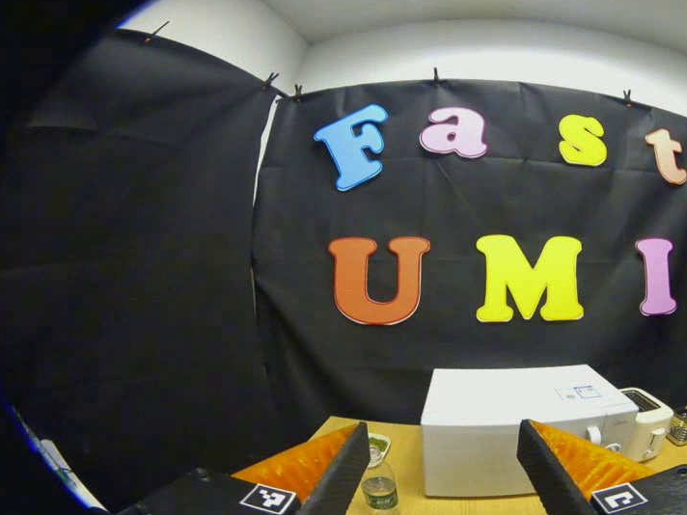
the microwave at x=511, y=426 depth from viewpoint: 35.4 cm
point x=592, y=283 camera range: 71.2 cm
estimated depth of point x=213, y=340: 81.9 cm
